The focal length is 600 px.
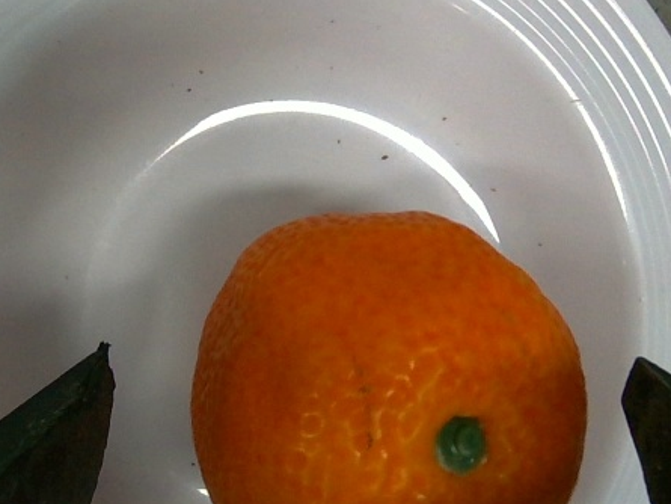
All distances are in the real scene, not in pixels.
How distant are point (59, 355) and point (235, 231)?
0.155ft

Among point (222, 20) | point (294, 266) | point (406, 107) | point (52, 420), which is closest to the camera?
point (52, 420)

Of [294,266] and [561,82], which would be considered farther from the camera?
[561,82]

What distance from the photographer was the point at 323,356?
0.087m

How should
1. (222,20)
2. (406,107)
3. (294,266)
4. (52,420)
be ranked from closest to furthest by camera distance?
(52,420) < (294,266) < (222,20) < (406,107)

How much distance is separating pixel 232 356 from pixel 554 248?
95 millimetres

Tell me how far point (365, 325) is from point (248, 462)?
0.027 metres

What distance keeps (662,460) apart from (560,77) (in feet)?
0.297

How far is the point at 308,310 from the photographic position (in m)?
0.092

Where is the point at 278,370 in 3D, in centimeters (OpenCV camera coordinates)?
(-0.9, 1.8, 8.9)

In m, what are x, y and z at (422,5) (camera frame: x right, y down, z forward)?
(0.020, -0.057, 0.141)

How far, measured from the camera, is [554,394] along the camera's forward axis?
0.091 m

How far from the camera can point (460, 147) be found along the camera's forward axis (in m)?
0.156

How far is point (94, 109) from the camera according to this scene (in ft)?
0.404

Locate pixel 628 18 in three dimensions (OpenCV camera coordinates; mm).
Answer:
(67, -54, 142)

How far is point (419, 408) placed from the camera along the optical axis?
0.272 ft

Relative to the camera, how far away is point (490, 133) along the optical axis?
0.154 meters

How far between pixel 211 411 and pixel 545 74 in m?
0.110

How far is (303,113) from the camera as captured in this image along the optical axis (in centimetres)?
14.7

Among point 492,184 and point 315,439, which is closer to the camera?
point 315,439

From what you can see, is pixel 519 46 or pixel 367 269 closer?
pixel 367 269

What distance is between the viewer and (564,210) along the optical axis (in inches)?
6.06
